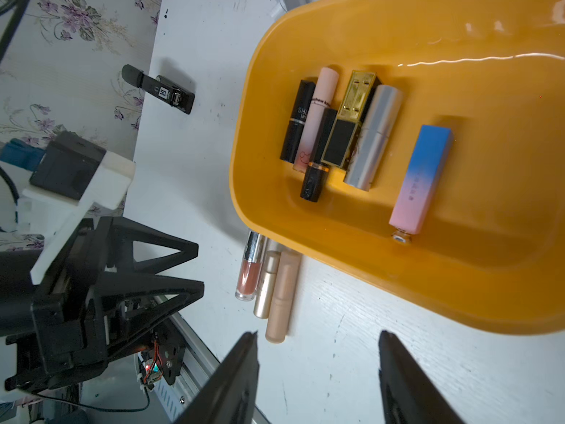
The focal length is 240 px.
Q: The orange storage box seen at (530,69) sits on which side of the fingers, left or right? Tell me briefly.
A: Confirmed: right.
Q: Find how much the orange storage box seen at (530,69) is above or below the end effector axis, per the wrist camera. Answer in a sentence.
A: The orange storage box seen at (530,69) is 91 millimetres up.
Q: How far is the lipstick seen at (305,93) from the fingertips, broken down into sideways, up-down and forward-back? Reply in plain English.
A: 10 millimetres left, 73 millimetres up and 192 millimetres forward from the fingertips.
